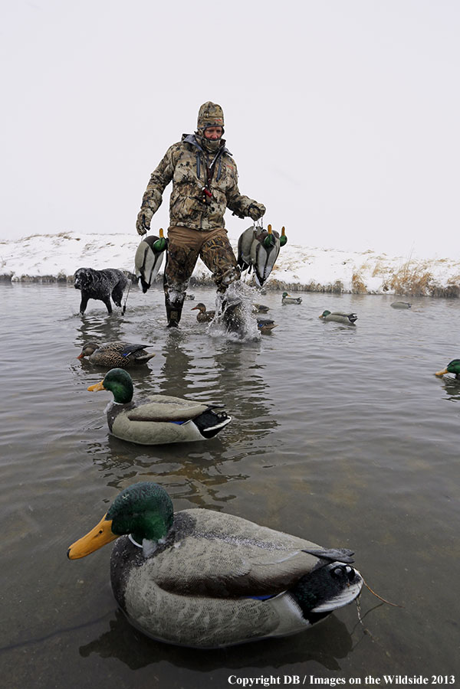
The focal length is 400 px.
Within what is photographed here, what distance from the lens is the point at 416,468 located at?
3170 mm

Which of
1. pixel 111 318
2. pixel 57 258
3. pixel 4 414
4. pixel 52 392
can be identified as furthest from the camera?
pixel 57 258

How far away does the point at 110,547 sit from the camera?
2363 mm

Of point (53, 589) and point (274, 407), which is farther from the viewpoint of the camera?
point (274, 407)

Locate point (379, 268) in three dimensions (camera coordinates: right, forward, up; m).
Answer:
(8.76, 23.39, 4.46)

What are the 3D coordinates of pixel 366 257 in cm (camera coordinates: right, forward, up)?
(896, 2636, 573)

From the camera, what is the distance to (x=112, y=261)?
2409 centimetres

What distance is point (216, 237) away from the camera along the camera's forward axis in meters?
7.35

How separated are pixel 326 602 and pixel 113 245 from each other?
97.2 feet

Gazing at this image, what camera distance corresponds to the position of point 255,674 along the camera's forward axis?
1.66 metres

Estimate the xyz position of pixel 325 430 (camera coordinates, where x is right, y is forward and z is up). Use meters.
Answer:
(0.92, 3.84, -0.83)

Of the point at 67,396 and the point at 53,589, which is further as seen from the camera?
the point at 67,396

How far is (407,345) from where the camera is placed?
8.44m

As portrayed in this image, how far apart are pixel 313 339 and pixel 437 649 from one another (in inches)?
288

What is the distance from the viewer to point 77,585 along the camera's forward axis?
2039mm

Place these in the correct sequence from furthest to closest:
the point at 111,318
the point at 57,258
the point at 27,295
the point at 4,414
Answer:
the point at 57,258, the point at 27,295, the point at 111,318, the point at 4,414

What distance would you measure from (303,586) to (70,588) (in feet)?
3.87

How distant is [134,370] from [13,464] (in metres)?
2.83

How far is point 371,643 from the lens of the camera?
176cm

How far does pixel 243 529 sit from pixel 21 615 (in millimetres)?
1096

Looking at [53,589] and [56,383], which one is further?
[56,383]

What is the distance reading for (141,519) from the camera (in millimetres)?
1877

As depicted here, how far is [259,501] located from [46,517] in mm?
1366
